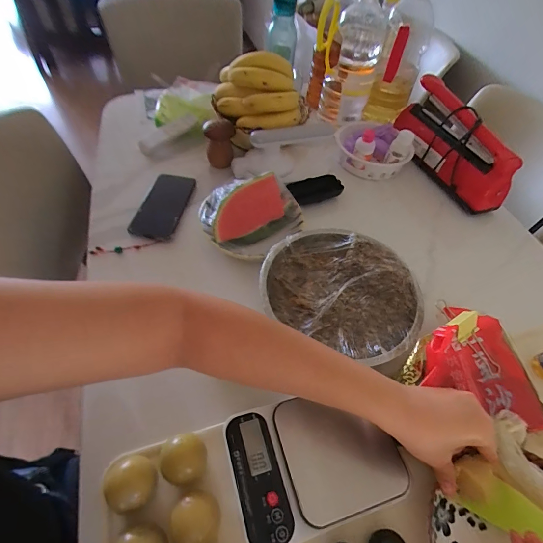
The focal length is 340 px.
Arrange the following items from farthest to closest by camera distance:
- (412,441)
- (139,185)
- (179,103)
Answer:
(179,103) → (139,185) → (412,441)

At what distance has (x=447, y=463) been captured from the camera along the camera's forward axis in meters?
0.324

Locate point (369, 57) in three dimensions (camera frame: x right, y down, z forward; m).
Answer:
(0.184, -0.400, 0.627)

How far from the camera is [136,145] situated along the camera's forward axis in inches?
29.35

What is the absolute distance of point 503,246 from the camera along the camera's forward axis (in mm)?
643

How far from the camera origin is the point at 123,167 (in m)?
0.733

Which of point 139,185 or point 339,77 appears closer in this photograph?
point 139,185

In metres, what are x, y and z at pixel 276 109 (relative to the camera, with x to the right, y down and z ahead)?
(0.010, -0.315, 0.651)

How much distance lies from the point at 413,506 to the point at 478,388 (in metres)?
0.144

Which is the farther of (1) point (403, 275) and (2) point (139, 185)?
(2) point (139, 185)

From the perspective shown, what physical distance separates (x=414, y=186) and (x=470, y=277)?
8.22 inches

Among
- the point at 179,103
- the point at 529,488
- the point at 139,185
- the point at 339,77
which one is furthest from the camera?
the point at 179,103

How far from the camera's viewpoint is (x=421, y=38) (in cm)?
63.8

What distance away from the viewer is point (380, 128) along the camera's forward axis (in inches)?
27.73

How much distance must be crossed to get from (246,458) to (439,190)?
0.592 metres

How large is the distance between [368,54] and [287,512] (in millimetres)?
725

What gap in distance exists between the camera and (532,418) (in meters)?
0.375

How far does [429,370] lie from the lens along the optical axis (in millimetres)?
377

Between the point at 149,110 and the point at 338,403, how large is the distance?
86.0 cm

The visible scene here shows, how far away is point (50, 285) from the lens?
0.849 feet

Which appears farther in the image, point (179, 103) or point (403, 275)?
point (179, 103)

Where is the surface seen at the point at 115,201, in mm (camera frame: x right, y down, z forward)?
(-289, -130, 621)

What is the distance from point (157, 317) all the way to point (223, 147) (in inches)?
19.43
